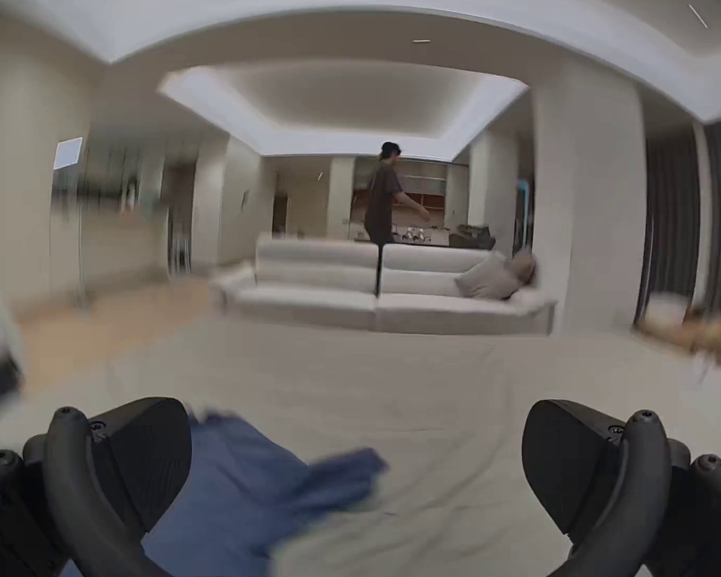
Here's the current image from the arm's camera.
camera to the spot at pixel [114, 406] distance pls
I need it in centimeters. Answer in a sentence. The spot at pixel [114, 406] lies at roughly 49.1 centimeters from the camera.
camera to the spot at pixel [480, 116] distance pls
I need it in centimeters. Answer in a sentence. The spot at pixel [480, 116] lies at roughly 323.4 centimeters from the camera.
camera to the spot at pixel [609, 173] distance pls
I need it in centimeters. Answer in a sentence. The spot at pixel [609, 173] lies at roughly 156.2 centimeters from the camera.
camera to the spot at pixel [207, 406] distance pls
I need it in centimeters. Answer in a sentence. The spot at pixel [207, 406] lies at roughly 58.2 centimeters from the camera.
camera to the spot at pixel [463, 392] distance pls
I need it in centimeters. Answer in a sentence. The spot at pixel [463, 392] lies at roughly 70.5 centimeters from the camera.
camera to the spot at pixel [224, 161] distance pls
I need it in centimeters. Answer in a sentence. The spot at pixel [224, 161] lies at roughly 438.1 centimeters from the camera.
